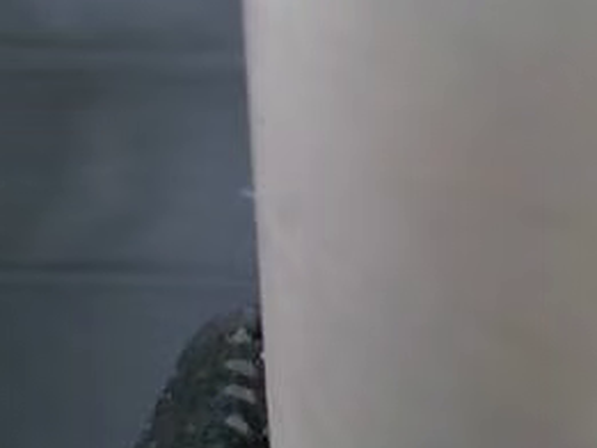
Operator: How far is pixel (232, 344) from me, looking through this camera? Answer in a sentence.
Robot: The distance from the camera to pixel (232, 344) is 7.7 centimeters.
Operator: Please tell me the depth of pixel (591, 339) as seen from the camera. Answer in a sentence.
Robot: Measured from the camera, pixel (591, 339) is 5.1 centimeters away.
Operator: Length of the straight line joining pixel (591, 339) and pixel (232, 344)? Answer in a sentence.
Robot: As the crow flies, pixel (591, 339) to pixel (232, 344) is 3.4 centimeters.
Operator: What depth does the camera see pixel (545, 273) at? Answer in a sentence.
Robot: Pixel (545, 273) appears at a camera distance of 5.0 centimeters.
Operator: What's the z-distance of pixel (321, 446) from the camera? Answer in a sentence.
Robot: The estimated depth of pixel (321, 446) from the camera is 6.0 centimeters.
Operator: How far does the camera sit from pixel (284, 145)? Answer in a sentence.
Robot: The camera is separated from pixel (284, 145) by 5.7 centimeters.
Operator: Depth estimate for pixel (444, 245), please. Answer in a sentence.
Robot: Looking through the camera, pixel (444, 245) is about 5.1 centimeters away.
